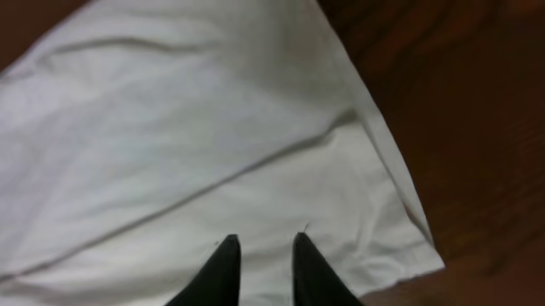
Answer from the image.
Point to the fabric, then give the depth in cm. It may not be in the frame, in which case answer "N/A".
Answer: x=207, y=144, 23.7 cm
